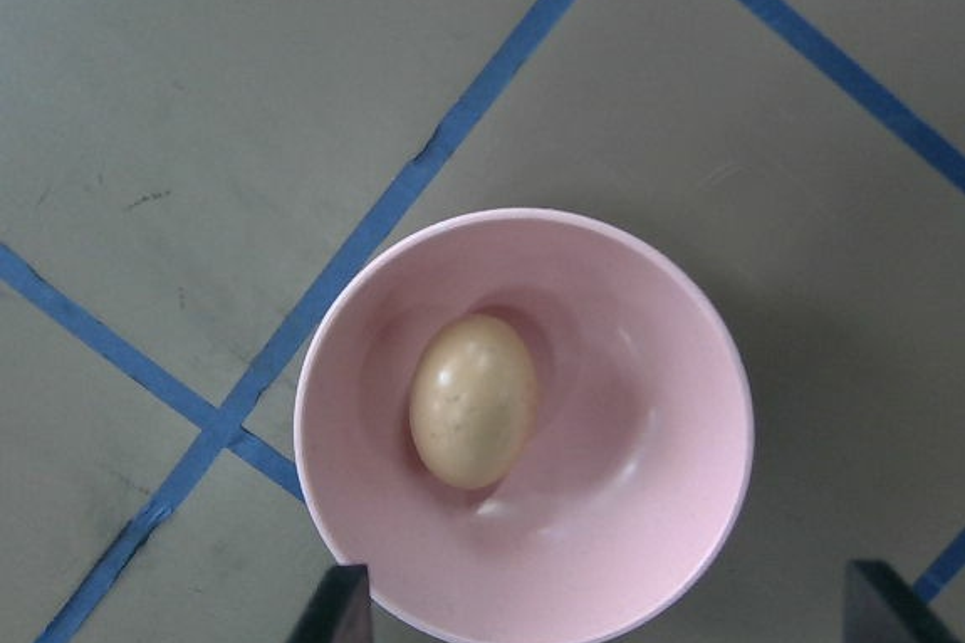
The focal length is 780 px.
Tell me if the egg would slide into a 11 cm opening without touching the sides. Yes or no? Yes.
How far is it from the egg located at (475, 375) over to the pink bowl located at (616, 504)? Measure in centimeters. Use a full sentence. Measured in 3D, the distance from the egg located at (475, 375) to the pink bowl located at (616, 504) is 6.7 cm.
